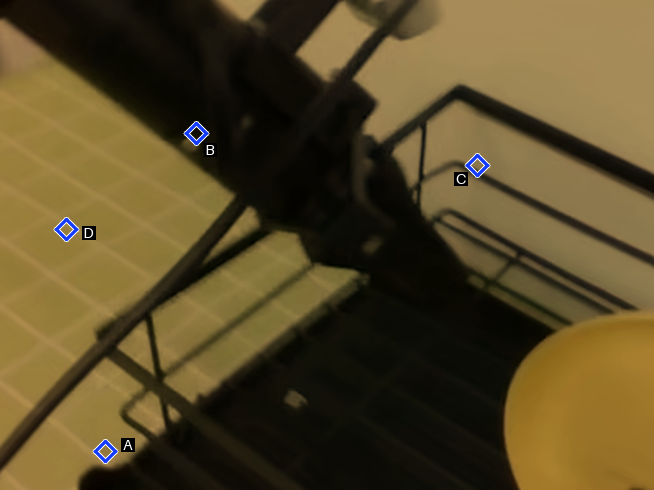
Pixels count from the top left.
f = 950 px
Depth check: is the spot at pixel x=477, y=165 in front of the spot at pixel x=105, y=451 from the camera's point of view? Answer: no
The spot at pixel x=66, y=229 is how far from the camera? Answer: Roughly 68.9 centimetres.
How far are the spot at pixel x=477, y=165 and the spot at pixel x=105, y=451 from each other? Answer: Roughly 30.8 centimetres.
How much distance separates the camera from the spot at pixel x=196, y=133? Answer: I'd estimate 35.2 centimetres.
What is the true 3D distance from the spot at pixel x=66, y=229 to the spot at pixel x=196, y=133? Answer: 36.5 centimetres or so.
